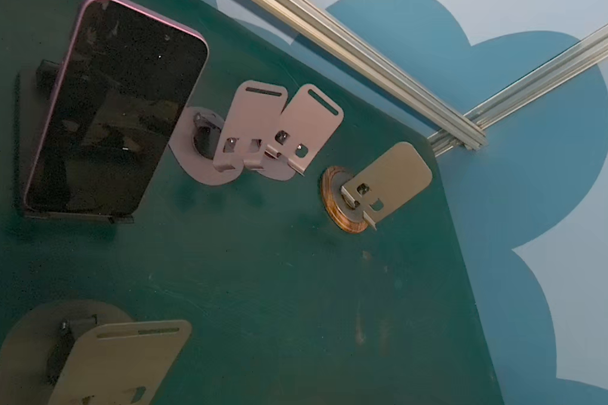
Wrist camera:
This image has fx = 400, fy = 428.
Query: Which would the camera see as farther away: the dark phone stand at column 34, row 84 or the purple-edged phone at column 134, row 60?
Result: dark phone stand
Query: Give an estimate of the overall length of the purple-edged phone at column 134, row 60. (Unit: cm) Leave out the unit.
Result: 14.1
